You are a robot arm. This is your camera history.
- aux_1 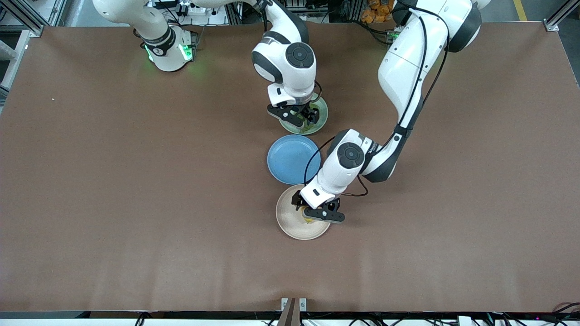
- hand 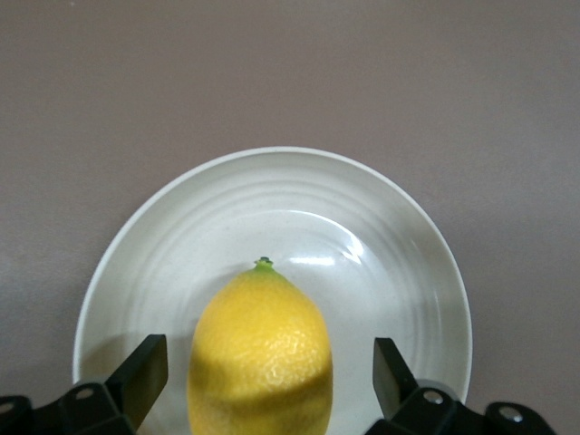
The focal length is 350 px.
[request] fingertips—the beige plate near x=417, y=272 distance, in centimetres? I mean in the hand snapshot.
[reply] 9.3
